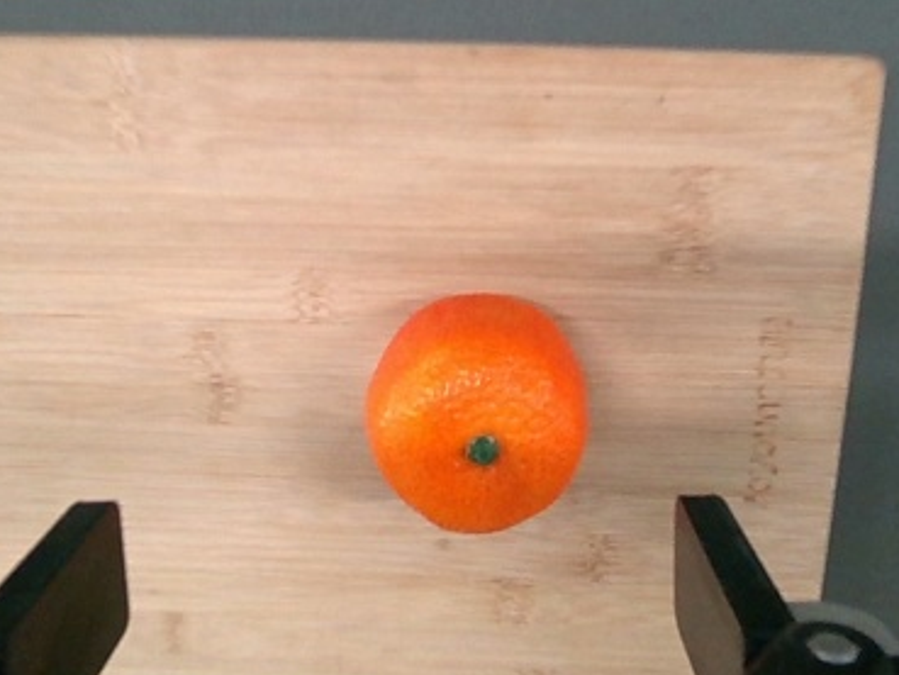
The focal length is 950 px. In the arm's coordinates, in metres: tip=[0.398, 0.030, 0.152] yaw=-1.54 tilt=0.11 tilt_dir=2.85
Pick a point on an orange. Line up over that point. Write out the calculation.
Orange: pixel (473, 410)
Spot straight below the gripper: (440, 345)
Offset right in the picture ≈ 0.010 m
Offset up in the picture ≈ -0.015 m
Picture right, in the arm's axes = (cos(yaw), sin(yaw)) = (cos(-1.54), sin(-1.54)) = (0.031, -1.000)
Picture up, in the arm's axes = (-sin(yaw), cos(yaw)) = (1.000, 0.031)
Move = offset right × picture right + offset up × picture up = 0.010 × (0.031, -1.000) + (-0.015) × (1.000, 0.031) = (-0.015, -0.010) m
Goal = tip + move = (0.398, 0.030) + (-0.015, -0.010) = (0.383, 0.020) m
Distance to move = √((-0.015)² + (-0.010)²) = 0.018 m
Already lined up (within 0.02 m)? 0.018 < 0.02, so yes
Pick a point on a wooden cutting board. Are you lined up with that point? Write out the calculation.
Wooden cutting board: pixel (154, 252)
Spot straight below the gripper: (440, 345)
Offset right in the picture ≈ -0.097 m
Offset up in the picture ≈ 0.018 m
Picture right, in the arm's axes = (cos(yaw), sin(yaw)) = (cos(-1.54), sin(-1.54)) = (0.031, -1.000)
Picture up, in the arm's axes = (-sin(yaw), cos(yaw)) = (1.000, 0.031)
Move = offset right × picture right + offset up × picture up = -0.097 × (0.031, -1.000) + 0.018 × (1.000, 0.031) = (0.015, 0.098) m
Goal = tip + move = (0.398, 0.030) + (0.015, 0.098) = (0.413, 0.128) m
Distance to move = √(0.015² + 0.098²) = 0.099 m
Lined up (within 0.02 m)? 0.099 ≥ 0.02, so no
